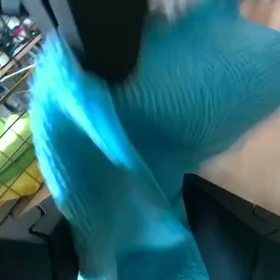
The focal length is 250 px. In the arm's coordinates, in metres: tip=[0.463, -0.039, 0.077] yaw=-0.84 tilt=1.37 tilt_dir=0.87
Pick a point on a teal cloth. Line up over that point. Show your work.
Teal cloth: at (123, 187)
Going straight down, the gripper lands at: (216, 273)
Gap right in the image ≈ 0.006 m (measured in the arm's xy plane; from this camera angle, the point appears left of the landing spot)
Gap up in the image ≈ -0.025 m (measured in the arm's xy plane; from this camera angle, the point appears above the landing spot)
Image right, in the arm's axes = (cos(yaw), sin(yaw)) = (cos(-0.84), sin(-0.84)) = (0.667, -0.745)
Image up, in the arm's axes = (-sin(yaw), cos(yaw)) = (0.745, 0.667)
Move = gap right × image right + gap up × image up = 0.006 × (0.667, -0.745) + (-0.025) × (0.745, 0.667) = (-0.015, -0.021) m
New position = tip + move = (0.463, -0.039) + (-0.015, -0.021) = (0.448, -0.060) m
Length of the move = √((-0.015)² + (-0.021)²) = 0.026 m
Lined up already (within 0.02 m)? 0.026 ≥ 0.02, so no
